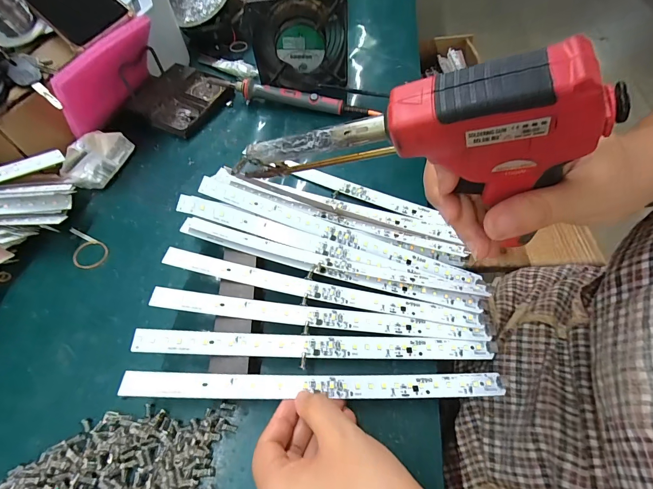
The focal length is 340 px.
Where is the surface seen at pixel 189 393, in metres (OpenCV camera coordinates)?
(-0.101, 0.110, 0.253)

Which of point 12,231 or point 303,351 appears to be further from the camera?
point 12,231

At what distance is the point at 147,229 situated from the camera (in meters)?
0.375

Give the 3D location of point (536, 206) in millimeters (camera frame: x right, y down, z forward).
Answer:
(109, -20, 178)

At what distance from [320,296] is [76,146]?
1.122 ft

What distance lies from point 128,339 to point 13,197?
19.4cm

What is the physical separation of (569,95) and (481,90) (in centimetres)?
3.1

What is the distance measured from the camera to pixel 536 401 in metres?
0.276

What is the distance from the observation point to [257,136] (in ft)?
1.461

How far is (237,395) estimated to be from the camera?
0.256 meters

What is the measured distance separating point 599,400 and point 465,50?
1043 millimetres

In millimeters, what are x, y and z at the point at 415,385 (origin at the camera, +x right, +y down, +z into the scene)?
(68, 108, 264)

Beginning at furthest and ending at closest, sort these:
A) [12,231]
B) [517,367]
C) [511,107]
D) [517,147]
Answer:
1. [12,231]
2. [517,367]
3. [517,147]
4. [511,107]

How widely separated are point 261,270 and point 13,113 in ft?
1.061

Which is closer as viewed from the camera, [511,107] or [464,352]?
[511,107]

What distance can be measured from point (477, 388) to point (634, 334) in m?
0.106

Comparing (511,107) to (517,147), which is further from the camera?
(517,147)

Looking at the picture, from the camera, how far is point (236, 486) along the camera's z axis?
244mm

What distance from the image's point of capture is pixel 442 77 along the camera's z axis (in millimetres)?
153

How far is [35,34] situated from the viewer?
41.2cm

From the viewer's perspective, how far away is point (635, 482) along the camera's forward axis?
0.602 feet

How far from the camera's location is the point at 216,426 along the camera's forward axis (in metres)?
0.262

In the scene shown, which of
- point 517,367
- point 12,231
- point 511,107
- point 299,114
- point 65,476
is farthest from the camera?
point 299,114
